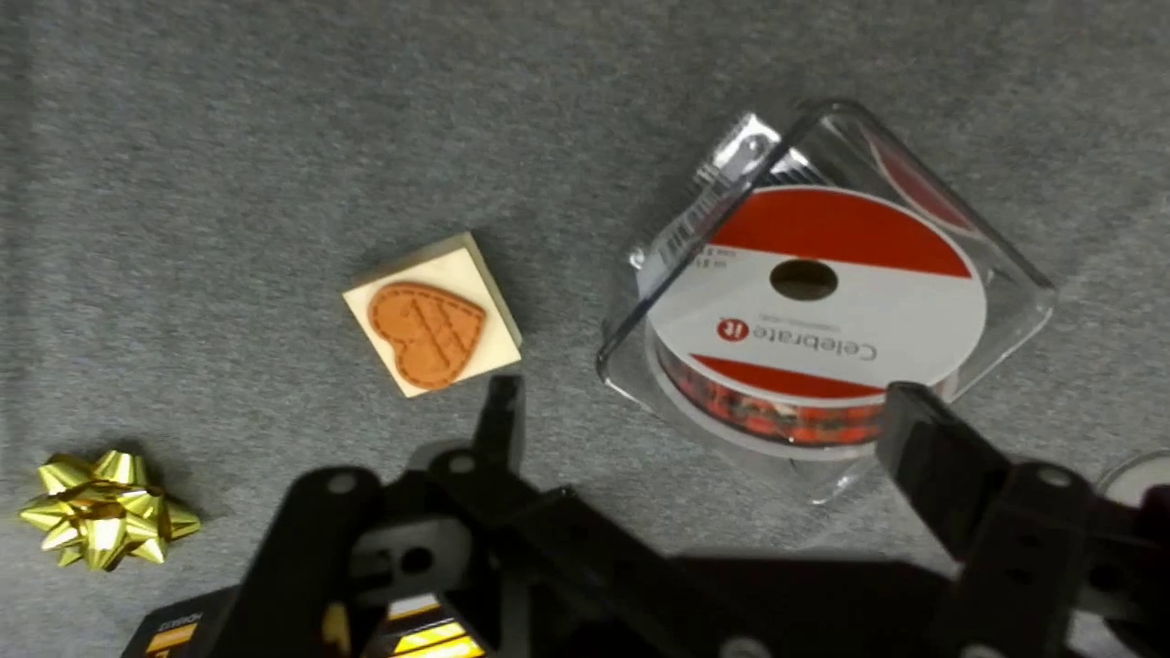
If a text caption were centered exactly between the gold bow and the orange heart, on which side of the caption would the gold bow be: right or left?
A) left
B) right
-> A)
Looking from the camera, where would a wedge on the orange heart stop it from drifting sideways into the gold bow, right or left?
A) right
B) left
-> B)
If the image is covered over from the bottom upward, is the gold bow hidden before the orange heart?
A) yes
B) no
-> A)
